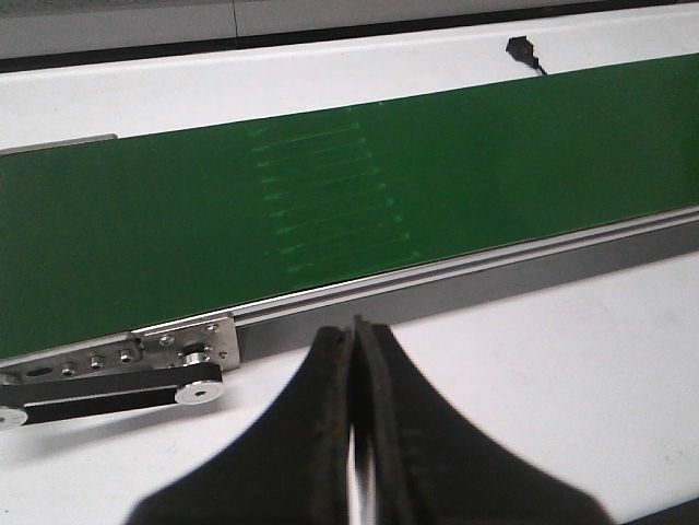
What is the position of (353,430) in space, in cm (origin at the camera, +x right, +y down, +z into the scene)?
(0.1, 4.1, 11.5)

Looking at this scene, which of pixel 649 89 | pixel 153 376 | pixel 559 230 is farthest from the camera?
pixel 649 89

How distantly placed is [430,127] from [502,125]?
55 mm

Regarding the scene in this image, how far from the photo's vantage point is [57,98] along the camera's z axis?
1.592ft

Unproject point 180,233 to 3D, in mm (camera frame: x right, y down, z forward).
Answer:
(-103, -3, 325)

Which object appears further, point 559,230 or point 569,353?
point 569,353

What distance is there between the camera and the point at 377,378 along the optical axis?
0.309ft

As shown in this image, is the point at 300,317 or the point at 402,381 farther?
the point at 300,317

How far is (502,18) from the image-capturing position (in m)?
0.611

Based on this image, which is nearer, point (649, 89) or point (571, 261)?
point (571, 261)

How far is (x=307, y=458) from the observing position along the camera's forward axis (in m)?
0.069

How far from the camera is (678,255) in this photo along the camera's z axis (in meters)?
0.429

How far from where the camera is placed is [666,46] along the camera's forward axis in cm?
60.5

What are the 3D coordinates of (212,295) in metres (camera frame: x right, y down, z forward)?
(-0.078, 0.032, 0.301)

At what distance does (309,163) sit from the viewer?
367mm

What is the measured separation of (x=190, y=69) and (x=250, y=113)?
0.282 ft

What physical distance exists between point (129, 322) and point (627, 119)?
0.377 meters

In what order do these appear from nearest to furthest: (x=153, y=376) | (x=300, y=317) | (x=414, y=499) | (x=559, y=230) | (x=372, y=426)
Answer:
(x=414, y=499) < (x=372, y=426) < (x=153, y=376) < (x=559, y=230) < (x=300, y=317)

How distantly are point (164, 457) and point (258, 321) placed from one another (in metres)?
0.097

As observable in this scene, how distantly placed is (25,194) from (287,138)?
0.554 ft

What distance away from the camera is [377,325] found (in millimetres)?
120

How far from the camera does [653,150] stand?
1.291ft

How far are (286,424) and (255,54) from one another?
51.8 centimetres
